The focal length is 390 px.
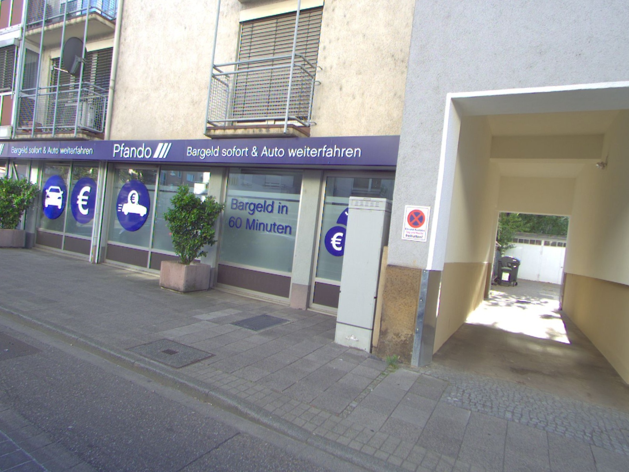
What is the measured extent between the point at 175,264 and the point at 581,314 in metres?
9.26

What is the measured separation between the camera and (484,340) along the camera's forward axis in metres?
6.52

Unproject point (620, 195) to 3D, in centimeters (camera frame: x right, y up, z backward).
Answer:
(500, 64, -637)

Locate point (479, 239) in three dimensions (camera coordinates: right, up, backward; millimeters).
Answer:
(3800, -85, -8969)

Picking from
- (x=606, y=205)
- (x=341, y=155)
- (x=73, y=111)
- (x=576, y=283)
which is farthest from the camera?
(x=576, y=283)

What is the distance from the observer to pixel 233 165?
7522 millimetres

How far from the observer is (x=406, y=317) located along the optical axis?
456 cm

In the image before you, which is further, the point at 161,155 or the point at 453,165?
the point at 161,155

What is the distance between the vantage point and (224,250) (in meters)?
8.13

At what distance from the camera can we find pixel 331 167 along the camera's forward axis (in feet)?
21.5

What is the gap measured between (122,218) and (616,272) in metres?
10.1

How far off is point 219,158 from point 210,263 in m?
2.07

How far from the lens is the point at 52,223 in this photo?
38.8ft

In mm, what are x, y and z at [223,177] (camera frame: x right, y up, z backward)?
(-1867, 1132, -7931)

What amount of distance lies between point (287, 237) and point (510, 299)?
35.2 ft

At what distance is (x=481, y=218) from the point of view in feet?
29.8

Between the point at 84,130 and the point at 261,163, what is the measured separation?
5.61m

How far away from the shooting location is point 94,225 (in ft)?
31.7

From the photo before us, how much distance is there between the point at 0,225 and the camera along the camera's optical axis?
10708mm

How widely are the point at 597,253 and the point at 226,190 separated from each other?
7.54m

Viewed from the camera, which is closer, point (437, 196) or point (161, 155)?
point (437, 196)

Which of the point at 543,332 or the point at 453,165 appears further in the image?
the point at 543,332

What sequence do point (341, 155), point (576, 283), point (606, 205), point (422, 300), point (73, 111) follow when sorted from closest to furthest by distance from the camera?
1. point (422, 300)
2. point (341, 155)
3. point (606, 205)
4. point (73, 111)
5. point (576, 283)
